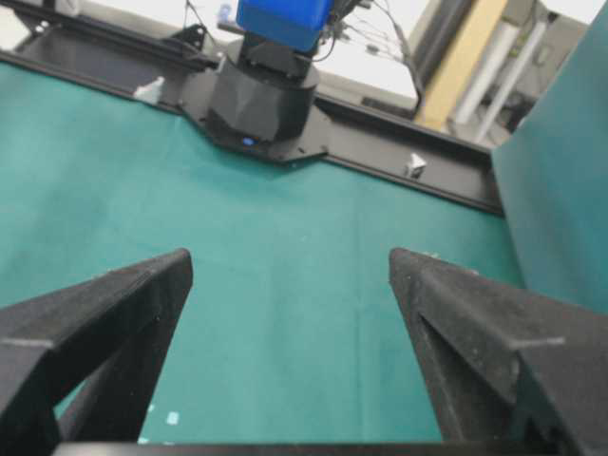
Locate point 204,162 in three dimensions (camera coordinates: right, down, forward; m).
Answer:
(-0.098, -0.078, 0.649)

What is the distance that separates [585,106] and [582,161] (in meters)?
0.061

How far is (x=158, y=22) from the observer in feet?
2.841

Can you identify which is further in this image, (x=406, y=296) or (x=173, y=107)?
(x=173, y=107)

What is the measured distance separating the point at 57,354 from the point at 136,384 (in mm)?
39

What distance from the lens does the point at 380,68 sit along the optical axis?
3.303 feet

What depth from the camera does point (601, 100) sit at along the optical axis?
1.998ft

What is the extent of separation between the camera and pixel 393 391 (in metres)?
0.492

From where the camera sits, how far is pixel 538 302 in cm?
10.6

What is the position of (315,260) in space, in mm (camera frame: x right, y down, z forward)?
(17, 23, 588)

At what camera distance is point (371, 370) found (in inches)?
19.77

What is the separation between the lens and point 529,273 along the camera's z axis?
66.0 centimetres

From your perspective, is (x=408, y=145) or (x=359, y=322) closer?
(x=359, y=322)

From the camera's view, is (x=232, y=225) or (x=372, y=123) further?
(x=372, y=123)

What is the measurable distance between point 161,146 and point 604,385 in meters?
0.606

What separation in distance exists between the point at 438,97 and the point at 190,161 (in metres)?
1.160

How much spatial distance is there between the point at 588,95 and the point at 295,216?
0.324 m

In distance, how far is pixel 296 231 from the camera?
2.009 ft

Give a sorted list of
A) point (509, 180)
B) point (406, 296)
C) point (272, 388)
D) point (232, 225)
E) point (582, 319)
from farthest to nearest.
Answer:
point (509, 180) > point (232, 225) > point (272, 388) > point (406, 296) > point (582, 319)

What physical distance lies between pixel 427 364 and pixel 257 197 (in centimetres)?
51.2

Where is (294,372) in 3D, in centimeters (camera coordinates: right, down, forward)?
(-0.3, 10.6, 47.9)

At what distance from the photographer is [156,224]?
0.556m

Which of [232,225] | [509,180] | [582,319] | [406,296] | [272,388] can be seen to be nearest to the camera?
[582,319]
